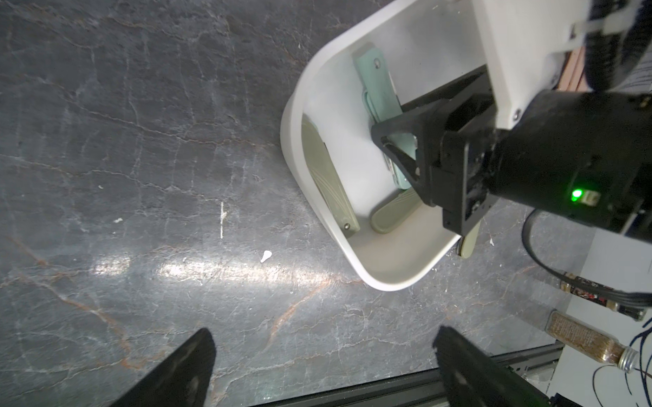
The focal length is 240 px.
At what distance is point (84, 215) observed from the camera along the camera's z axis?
13.6cm

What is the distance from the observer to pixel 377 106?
20.5 cm

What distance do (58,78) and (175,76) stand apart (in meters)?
0.053

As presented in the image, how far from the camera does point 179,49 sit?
14.1cm

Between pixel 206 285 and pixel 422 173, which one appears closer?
pixel 422 173

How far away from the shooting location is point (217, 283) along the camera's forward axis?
178 mm

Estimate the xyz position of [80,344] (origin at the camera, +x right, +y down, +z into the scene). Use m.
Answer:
(-0.156, 0.084, 0.146)

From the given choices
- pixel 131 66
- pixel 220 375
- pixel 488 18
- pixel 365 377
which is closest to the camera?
pixel 488 18

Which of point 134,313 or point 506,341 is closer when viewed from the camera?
point 134,313

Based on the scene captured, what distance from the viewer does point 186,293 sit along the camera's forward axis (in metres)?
0.169

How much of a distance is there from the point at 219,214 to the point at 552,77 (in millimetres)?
209

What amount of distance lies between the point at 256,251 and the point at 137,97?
0.120 m

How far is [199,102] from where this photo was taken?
151mm

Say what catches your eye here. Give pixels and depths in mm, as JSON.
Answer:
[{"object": "mint-green folded fruit knife", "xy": [377, 86], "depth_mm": 202}]

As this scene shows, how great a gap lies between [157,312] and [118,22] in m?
0.168

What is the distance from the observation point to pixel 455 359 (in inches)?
3.23

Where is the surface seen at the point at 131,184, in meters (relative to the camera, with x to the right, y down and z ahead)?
(-0.120, -0.011, 0.143)

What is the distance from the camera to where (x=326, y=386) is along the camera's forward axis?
0.821 ft
